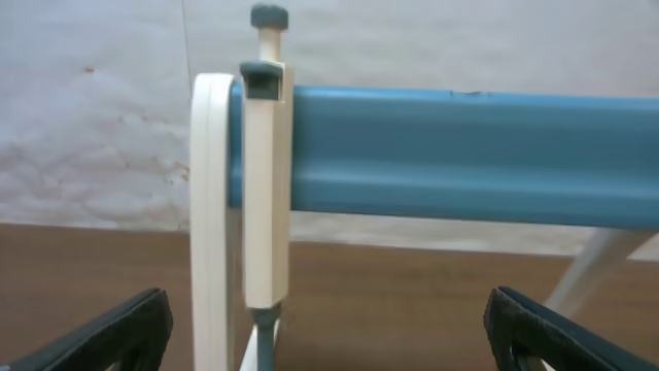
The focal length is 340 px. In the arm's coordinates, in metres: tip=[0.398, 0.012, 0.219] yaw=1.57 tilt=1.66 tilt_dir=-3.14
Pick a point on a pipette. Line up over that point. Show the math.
Pipette: at (266, 186)
Where the gripper would land: below the picture
Offset right in the picture ≈ -0.033 m
Offset up in the picture ≈ 0.079 m
Picture right, in the arm's axes = (cos(yaw), sin(yaw)) = (cos(1.57), sin(1.57)) = (0.001, 1.000)
Picture up, in the arm's axes = (-sin(yaw), cos(yaw)) = (-1.000, 0.001)
Move = offset right × picture right + offset up × picture up = -0.033 × (0.001, 1.000) + 0.079 × (-1.000, 0.001) = (-0.079, -0.033) m
Target = tip + move = (0.398, 0.012) + (-0.079, -0.033) = (0.319, -0.021) m
Distance to move = √((-0.079)² + (-0.033)²) = 0.086 m
Lined up before moving (within 0.02 m)? 0.086 ≥ 0.02, so no
